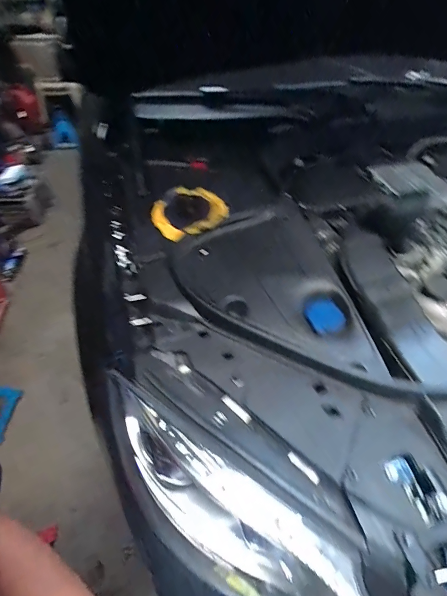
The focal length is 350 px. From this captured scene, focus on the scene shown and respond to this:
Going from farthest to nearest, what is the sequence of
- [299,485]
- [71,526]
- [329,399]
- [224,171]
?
[71,526] > [224,171] > [329,399] > [299,485]

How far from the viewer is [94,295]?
3.200ft

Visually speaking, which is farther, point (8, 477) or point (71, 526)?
point (8, 477)

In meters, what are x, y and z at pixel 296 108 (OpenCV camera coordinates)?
(0.270, -0.707, 1.285)

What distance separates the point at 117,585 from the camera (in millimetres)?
1152

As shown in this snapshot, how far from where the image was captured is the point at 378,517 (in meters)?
0.476

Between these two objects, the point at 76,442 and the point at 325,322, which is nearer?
the point at 325,322

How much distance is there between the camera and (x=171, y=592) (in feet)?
2.346

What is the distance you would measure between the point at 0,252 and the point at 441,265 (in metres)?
2.334

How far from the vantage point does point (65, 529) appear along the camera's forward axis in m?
1.197

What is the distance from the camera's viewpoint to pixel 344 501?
0.509 m

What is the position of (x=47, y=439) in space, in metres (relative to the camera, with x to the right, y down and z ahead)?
(-0.735, 0.590, 1.441)

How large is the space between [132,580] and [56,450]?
21.97 inches

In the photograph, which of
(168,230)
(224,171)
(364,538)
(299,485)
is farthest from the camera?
(224,171)

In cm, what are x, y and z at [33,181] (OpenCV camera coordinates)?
(-128.6, -78.5, 233.3)

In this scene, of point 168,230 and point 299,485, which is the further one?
point 168,230

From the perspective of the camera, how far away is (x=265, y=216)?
81.1cm

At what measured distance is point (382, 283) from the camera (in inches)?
29.78

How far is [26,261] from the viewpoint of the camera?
2219 mm

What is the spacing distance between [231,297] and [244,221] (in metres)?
0.212

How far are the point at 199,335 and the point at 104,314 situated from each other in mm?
377

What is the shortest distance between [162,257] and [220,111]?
0.846 m

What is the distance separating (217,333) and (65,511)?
1.079 meters
